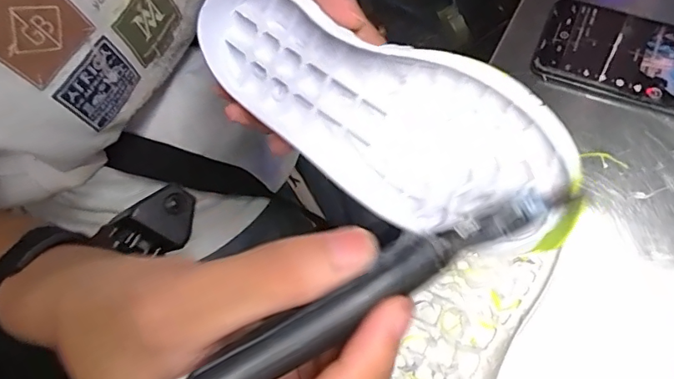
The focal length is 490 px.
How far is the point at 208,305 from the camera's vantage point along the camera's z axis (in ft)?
0.460

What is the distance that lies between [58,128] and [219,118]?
18.7 cm

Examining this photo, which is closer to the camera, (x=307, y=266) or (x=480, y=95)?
(x=307, y=266)

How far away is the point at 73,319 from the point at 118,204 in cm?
28.7

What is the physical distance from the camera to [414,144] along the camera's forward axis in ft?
0.733

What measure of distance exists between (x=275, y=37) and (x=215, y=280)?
15.2cm

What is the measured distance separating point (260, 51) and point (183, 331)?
16.6 cm

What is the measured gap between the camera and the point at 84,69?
281 mm

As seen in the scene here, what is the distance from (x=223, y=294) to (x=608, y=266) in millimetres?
294

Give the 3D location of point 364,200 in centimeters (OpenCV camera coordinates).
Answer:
(1.4, 0.5, 23.4)

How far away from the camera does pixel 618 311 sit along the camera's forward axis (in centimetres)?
32.6

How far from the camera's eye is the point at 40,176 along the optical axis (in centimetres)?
41.9

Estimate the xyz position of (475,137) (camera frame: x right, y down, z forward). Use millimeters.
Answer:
(60, -22, 208)

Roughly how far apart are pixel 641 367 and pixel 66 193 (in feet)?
1.499

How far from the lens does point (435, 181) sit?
0.724 ft

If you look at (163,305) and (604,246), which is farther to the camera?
(604,246)

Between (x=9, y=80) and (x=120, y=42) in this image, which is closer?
(x=9, y=80)

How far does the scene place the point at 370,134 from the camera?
234mm

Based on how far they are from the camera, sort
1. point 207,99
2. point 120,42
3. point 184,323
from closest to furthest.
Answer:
point 184,323
point 120,42
point 207,99

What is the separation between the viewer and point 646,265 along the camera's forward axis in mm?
329

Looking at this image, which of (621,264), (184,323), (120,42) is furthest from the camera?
(621,264)

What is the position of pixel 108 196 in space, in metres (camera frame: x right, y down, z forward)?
(-0.194, 0.005, 0.436)

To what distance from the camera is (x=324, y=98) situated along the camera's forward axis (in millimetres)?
243
